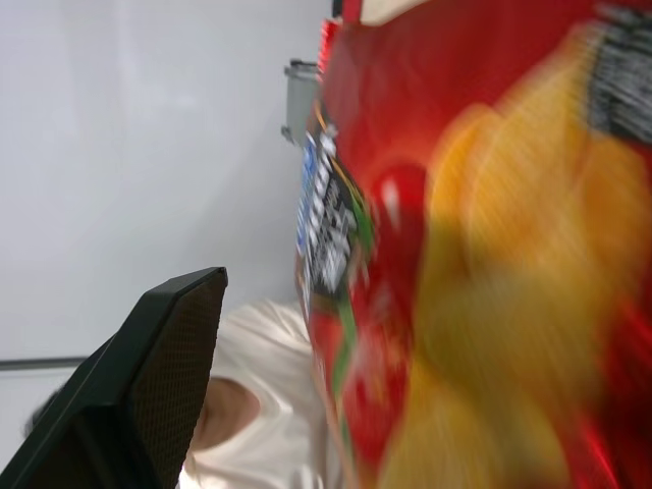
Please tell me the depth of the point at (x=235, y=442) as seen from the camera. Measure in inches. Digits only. 29.4
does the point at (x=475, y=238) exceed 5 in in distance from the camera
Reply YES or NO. NO
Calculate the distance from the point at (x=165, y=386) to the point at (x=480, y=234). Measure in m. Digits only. 0.064
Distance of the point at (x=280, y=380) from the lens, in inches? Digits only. 29.8
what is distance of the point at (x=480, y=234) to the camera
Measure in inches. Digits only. 3.1
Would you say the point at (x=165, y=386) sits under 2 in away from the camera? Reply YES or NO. NO
